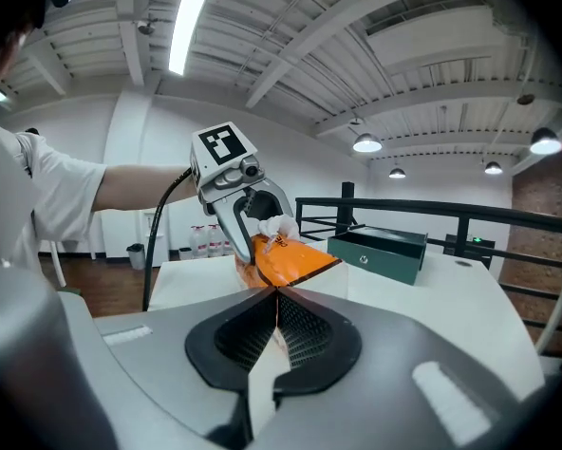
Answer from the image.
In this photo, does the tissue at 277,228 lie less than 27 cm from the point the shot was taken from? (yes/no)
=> Yes.
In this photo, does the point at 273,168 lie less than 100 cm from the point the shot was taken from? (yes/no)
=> No.
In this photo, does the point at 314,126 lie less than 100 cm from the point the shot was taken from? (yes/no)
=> No.
